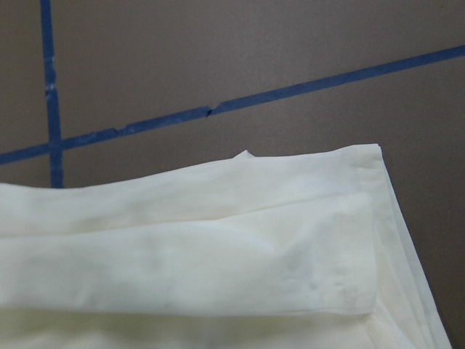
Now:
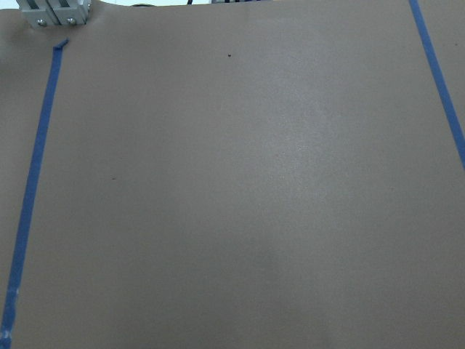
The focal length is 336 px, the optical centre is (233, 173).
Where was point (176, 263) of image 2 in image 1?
[187, 15]
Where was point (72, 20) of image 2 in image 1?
out of view
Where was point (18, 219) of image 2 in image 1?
[41, 11]
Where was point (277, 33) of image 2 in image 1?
out of view
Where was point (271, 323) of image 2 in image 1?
[277, 37]
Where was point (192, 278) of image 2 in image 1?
[203, 21]
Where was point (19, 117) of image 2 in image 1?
out of view
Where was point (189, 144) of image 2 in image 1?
out of view
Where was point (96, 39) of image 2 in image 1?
out of view
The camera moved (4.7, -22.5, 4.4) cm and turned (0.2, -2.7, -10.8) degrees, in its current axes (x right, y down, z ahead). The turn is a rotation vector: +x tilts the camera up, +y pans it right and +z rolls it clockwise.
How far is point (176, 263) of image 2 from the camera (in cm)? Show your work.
In image 1: (187, 15)
Lens distortion: small
Corrected for the turn = (187, 15) rotated by (-0.2, 2.7, 10.8) degrees = (233, 13)
Shift in y = 13 - 263 = -250 px
Pixels from centre = 13 - 173 = -160 px
Depth = (focal length * move down - pixels from centre * move ahead) / shift = (336 * (-22.5) - (-160) * 4.4) / (-250) = (-7560 - (-704)) / (-250) = -6856 / (-250) = 27.4 cm
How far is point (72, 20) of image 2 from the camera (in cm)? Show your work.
In image 1: out of view, so can't triangulate
Depth by eye: about 36.7 cm
